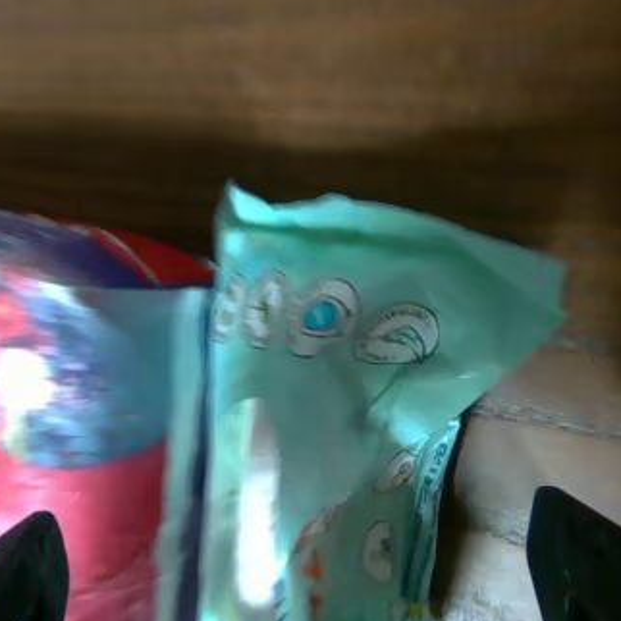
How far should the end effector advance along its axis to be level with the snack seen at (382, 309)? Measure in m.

0.024

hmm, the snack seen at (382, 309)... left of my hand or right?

right

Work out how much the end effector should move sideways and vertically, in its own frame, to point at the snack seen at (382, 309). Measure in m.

0.017 right, 0.031 up

